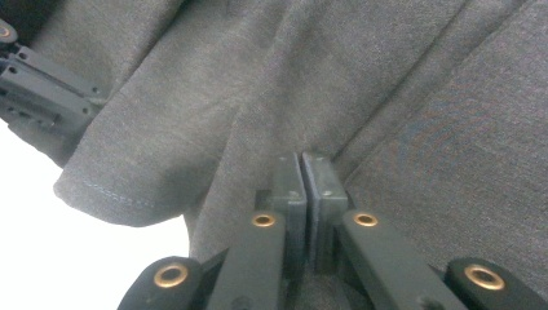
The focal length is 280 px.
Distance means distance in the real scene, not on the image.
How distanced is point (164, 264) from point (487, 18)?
0.13m

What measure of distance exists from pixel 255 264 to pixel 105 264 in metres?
0.13

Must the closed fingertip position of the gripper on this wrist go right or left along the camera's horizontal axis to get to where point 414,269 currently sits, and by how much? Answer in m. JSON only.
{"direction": "right", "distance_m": 0.018}

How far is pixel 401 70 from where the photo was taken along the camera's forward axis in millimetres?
112

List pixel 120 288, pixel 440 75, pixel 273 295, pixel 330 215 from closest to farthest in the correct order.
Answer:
pixel 273 295 → pixel 330 215 → pixel 440 75 → pixel 120 288

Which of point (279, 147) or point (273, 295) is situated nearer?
point (273, 295)

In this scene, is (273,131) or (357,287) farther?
(273,131)

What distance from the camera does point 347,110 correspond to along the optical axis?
0.395 feet

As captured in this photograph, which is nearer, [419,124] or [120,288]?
[419,124]

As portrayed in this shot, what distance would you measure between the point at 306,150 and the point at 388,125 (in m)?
0.04

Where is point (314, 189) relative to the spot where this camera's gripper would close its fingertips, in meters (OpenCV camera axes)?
(0.003, 0.003, -0.030)

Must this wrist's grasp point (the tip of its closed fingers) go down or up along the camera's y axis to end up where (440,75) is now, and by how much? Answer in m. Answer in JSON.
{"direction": "up", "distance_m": 0.038}

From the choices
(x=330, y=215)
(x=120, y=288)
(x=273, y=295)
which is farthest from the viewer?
(x=120, y=288)

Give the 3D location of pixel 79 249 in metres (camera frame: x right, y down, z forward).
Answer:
(-0.106, 0.052, 0.153)

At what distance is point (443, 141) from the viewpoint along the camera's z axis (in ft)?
0.37

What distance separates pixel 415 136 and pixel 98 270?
0.17 m

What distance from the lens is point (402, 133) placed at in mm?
115

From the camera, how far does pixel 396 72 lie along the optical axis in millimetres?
112

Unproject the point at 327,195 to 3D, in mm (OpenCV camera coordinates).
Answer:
(15, 11, 79)

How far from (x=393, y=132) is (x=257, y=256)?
0.08m

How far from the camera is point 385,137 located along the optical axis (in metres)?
0.12

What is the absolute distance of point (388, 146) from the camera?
0.380ft

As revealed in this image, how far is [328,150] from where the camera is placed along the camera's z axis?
4.35 inches

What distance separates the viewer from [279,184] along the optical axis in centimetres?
8.6

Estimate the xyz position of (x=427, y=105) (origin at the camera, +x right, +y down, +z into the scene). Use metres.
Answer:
(0.062, -0.020, 0.112)

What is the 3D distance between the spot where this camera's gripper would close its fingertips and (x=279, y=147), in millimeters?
14
